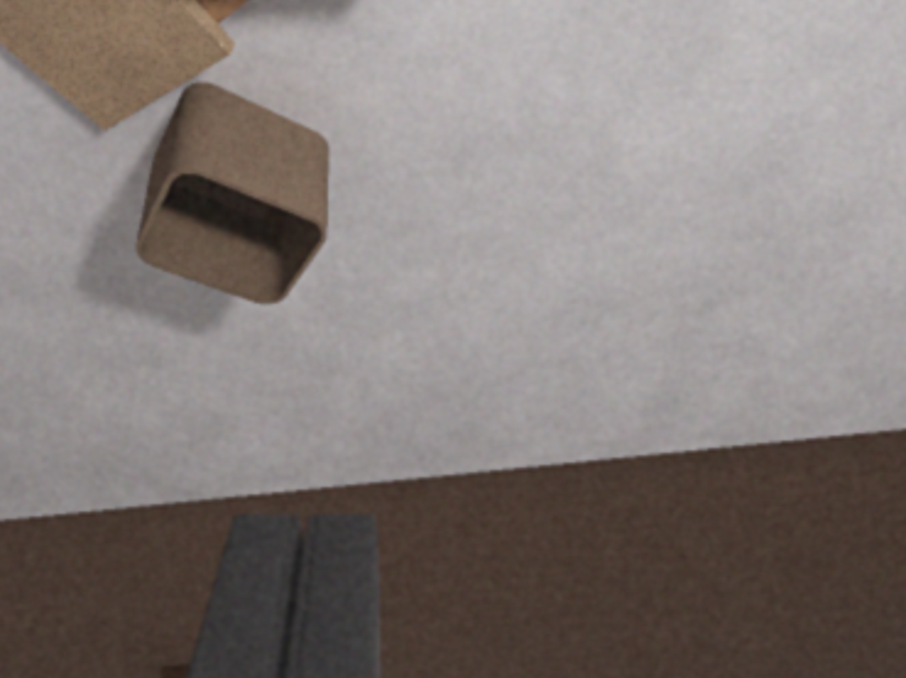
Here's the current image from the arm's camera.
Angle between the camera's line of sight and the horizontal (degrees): 39°
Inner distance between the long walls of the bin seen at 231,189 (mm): 75 millimetres
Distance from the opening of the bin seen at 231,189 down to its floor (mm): 71 millimetres
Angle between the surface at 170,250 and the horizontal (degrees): 90°
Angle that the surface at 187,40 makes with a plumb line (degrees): 80°
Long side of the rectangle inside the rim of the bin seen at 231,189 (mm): 88 millimetres
